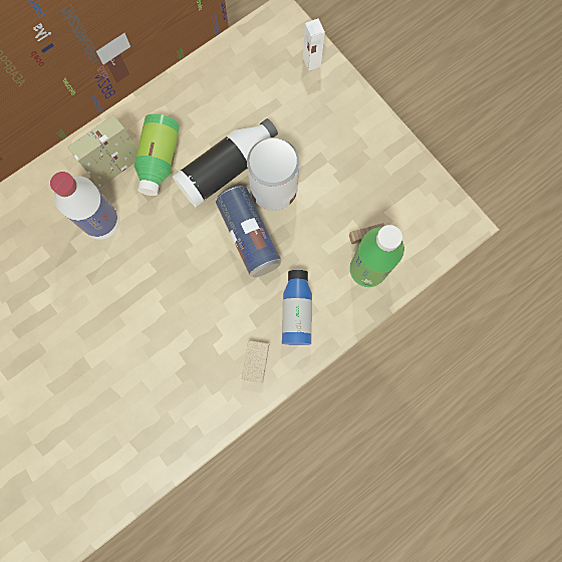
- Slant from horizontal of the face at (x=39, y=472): 0°
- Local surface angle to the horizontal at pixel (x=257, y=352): 0°
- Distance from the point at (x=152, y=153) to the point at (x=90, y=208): 138 millimeters
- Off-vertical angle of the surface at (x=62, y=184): 90°
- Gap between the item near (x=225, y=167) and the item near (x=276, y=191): 8 millimeters
